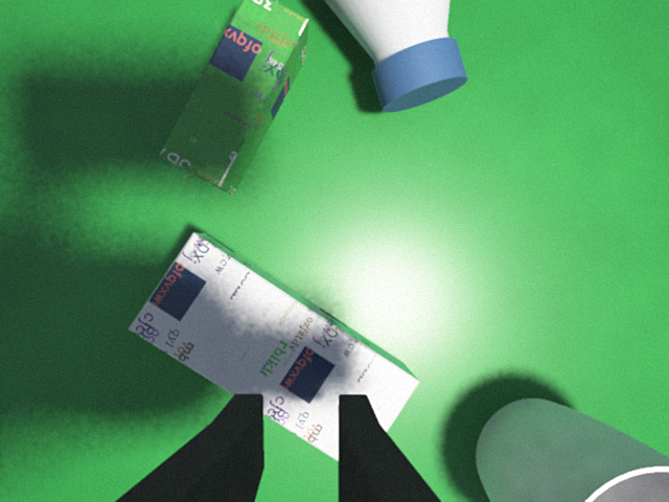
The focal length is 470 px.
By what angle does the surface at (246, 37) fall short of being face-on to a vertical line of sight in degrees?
0
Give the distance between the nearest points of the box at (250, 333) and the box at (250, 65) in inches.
0.7
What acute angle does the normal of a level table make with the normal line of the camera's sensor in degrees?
5
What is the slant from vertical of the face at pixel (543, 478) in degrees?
1
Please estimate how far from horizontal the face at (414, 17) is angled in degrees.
22
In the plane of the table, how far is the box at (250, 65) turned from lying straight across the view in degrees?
62
